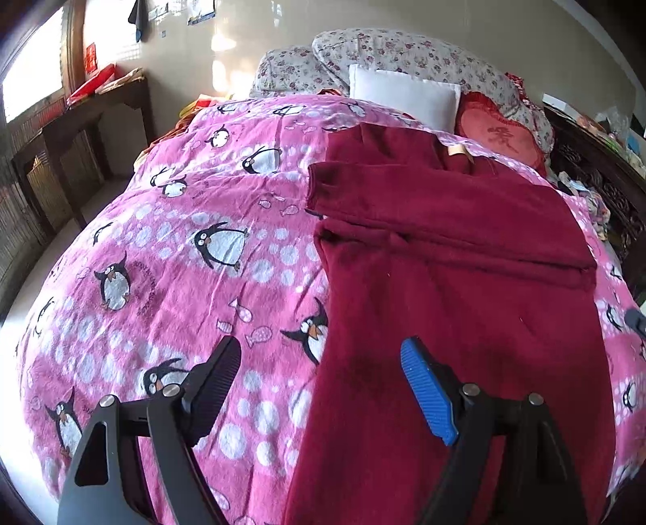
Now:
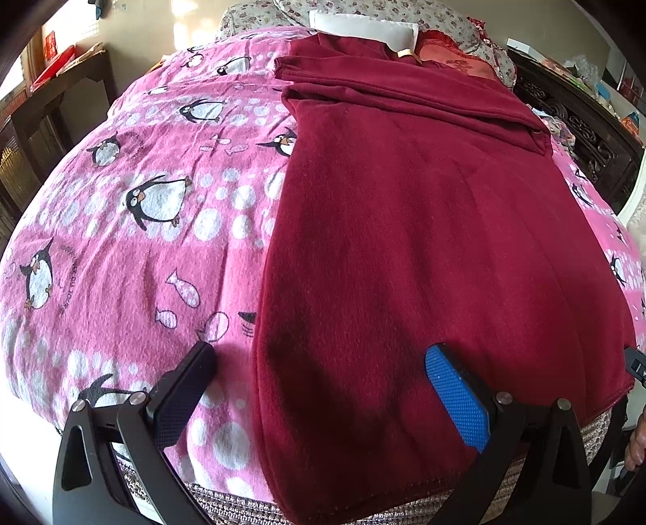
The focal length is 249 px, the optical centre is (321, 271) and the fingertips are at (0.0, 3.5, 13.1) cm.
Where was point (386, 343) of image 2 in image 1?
out of view
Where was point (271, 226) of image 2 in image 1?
[293, 458]
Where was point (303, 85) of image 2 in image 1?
[341, 224]
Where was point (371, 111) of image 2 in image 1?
[417, 271]
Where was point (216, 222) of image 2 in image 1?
[240, 443]
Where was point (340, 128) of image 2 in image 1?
[378, 313]
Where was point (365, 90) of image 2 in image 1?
[412, 235]
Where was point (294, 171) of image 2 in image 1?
[322, 391]
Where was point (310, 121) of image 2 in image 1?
[345, 302]
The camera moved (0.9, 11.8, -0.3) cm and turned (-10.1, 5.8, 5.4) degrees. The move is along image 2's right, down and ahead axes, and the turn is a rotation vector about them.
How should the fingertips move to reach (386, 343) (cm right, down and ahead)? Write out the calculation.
Match in image 1: out of view, so can't triangulate
Estimated depth ≈ 10.3 cm
Right of the camera ≈ 2.8 cm
Down from the camera ≈ 3.2 cm
From the fingertips = (right, down, depth) − fingertips = (2.8, 3.2, 10.3) − (0.0, 3.5, 13.1) = (2.8, -0.3, -2.8) cm
Is that point where the fingertips would close? maybe
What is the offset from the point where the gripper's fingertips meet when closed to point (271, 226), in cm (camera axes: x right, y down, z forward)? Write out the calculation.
Match in image 1: (293, 458)
Lens distortion: too large to triangulate
Estimated depth ≈ 13.8 cm
Right of the camera = (x − centre x) × depth / focal length = (271 − 321) × 13.8 / 249 = -2.8 cm
Down from the camera = (y − centre y) × depth / focal length = (226 − 271) × 13.8 / 249 = -2.5 cm
From the fingertips = (right, down, depth) − fingertips = (-2.8, -2.5, 13.8) − (0.0, 3.5, 13.1) = (-2.8, -6.0, 0.7) cm
Is that point where the fingertips would close? no
